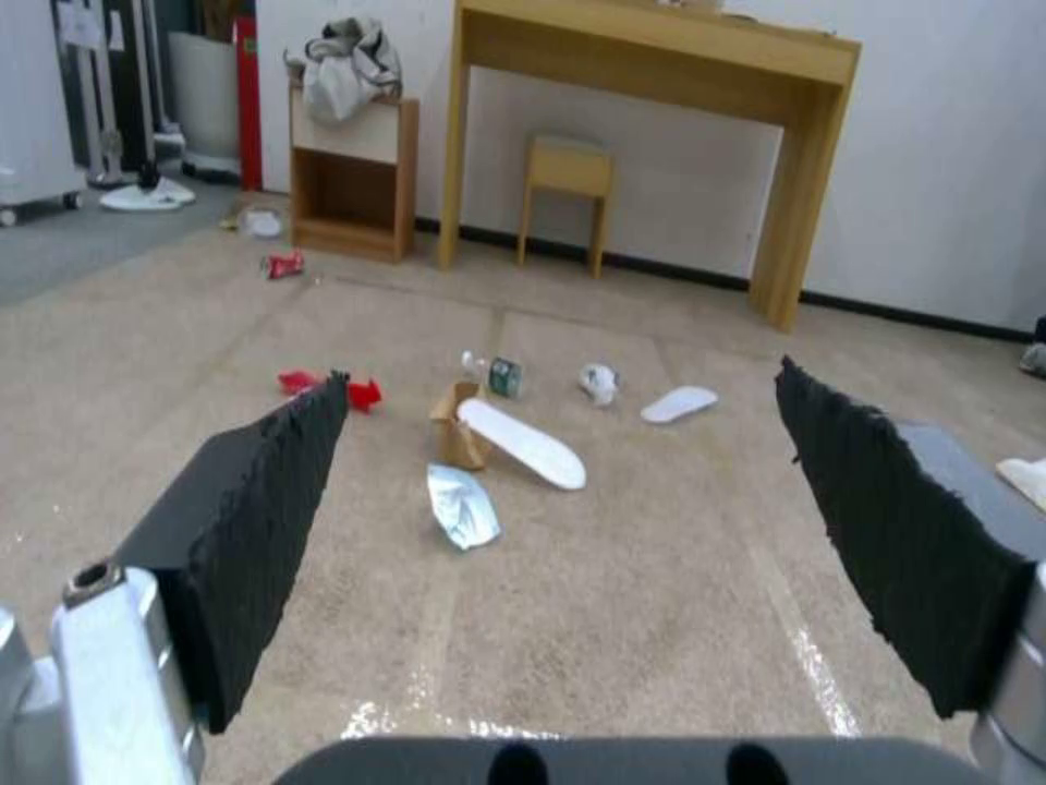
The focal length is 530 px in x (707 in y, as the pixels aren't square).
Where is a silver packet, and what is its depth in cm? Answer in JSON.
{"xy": [463, 506], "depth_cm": 88.5}
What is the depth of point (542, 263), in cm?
228.6
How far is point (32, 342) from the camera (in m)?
1.146
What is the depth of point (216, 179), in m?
2.526
